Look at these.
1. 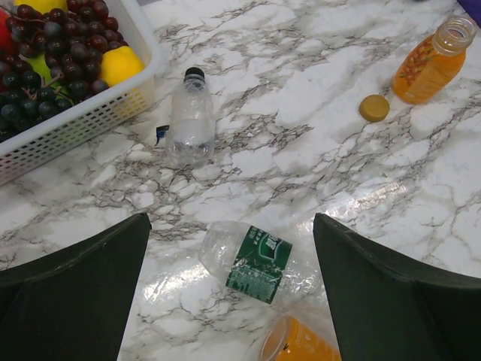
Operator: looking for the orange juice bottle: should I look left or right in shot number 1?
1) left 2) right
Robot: 2
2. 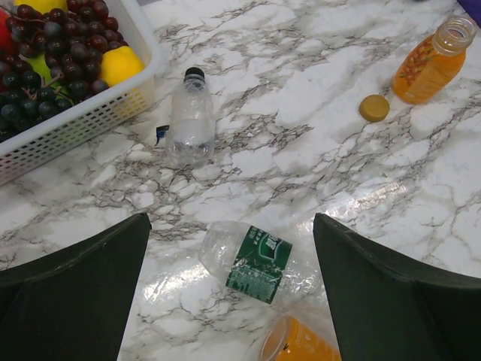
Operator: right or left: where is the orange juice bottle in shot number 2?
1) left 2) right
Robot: 2
